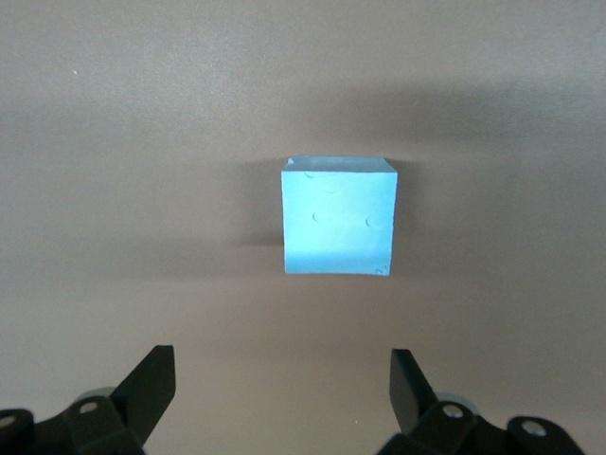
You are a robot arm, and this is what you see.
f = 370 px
1. hey which is further back, the spot at pixel [518, 377] or the spot at pixel [547, 91]
the spot at pixel [518, 377]
2. hey which is further back, the spot at pixel [454, 327] or the spot at pixel [271, 15]
the spot at pixel [454, 327]
3. hey which is further back, the spot at pixel [81, 78] or the spot at pixel [5, 332]
the spot at pixel [5, 332]
